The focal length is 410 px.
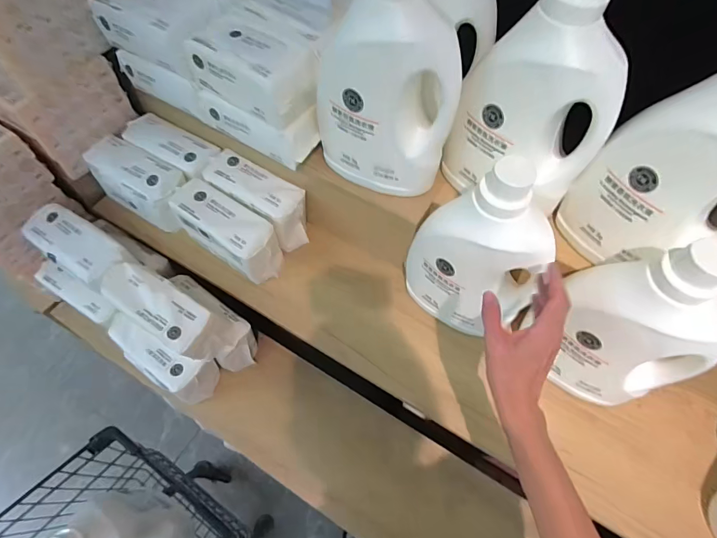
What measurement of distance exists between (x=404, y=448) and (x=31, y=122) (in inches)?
32.47

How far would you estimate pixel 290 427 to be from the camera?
2.409 ft

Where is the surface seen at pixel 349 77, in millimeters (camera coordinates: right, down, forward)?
(-12, -238, 513)

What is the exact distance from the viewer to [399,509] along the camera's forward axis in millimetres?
688

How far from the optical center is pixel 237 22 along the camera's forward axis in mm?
619

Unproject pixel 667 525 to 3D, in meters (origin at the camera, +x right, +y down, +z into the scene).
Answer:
(0.428, 0.356, 0.567)

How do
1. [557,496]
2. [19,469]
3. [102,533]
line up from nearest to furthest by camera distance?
[557,496]
[102,533]
[19,469]

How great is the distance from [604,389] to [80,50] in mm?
971

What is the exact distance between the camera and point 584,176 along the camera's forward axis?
546 mm

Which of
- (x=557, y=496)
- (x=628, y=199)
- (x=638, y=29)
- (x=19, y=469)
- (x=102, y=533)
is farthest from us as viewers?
(x=19, y=469)

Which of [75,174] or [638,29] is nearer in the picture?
[638,29]

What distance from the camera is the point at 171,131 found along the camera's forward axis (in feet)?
2.530

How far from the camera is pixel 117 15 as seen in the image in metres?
0.621

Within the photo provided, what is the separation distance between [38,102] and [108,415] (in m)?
1.103

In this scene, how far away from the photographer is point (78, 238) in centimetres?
68.0

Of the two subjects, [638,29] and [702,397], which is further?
[702,397]

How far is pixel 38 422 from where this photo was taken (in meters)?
1.368

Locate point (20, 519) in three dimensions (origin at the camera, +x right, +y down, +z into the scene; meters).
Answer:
(-0.574, 0.425, 0.664)

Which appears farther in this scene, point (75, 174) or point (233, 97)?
point (75, 174)

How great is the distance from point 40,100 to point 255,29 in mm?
365

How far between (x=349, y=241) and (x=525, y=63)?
0.403m

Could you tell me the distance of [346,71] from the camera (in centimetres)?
51.0

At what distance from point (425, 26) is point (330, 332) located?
0.458m
